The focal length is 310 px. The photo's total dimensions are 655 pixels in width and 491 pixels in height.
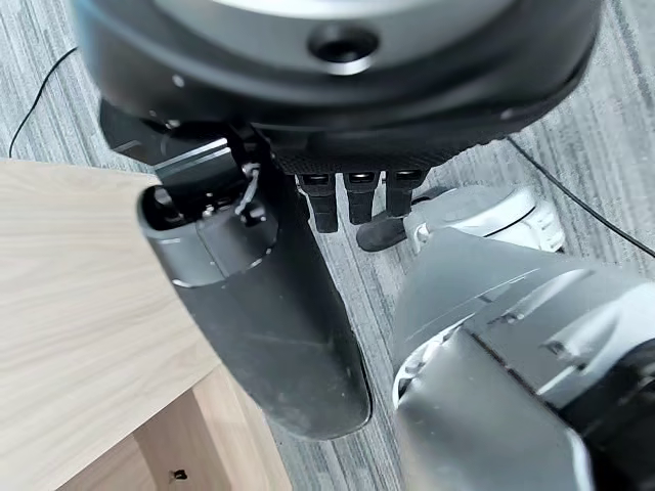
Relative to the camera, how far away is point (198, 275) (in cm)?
6.2

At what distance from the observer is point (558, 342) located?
8.6 centimetres

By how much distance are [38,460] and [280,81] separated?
16.86 inches

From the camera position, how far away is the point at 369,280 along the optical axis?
1.918 feet

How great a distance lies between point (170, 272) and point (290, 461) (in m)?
0.720

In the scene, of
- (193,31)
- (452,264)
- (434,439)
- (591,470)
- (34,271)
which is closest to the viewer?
(193,31)

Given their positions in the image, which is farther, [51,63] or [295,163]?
[51,63]

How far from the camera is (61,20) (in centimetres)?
63.0

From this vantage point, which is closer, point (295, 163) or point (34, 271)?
point (295, 163)

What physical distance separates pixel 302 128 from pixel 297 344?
2.00 inches

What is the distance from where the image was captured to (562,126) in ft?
1.595

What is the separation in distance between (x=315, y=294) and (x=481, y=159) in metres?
0.519

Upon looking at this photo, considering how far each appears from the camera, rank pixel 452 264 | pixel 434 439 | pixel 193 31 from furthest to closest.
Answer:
pixel 452 264
pixel 434 439
pixel 193 31

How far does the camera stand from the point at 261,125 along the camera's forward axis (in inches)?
2.11

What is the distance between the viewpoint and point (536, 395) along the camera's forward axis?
7.8 cm

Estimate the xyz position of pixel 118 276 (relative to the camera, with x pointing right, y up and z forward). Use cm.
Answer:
(-28.5, -2.9, 42.6)

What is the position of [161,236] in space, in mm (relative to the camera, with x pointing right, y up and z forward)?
(-32, 4, 60)

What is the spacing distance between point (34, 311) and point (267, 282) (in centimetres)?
40.4

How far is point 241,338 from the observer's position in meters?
0.073

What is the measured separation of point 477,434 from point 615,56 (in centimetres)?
64.5

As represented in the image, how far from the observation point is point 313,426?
100 mm

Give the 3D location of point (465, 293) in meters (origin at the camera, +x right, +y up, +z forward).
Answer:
(0.057, -0.015, 0.126)

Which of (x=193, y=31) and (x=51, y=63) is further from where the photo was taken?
(x=51, y=63)
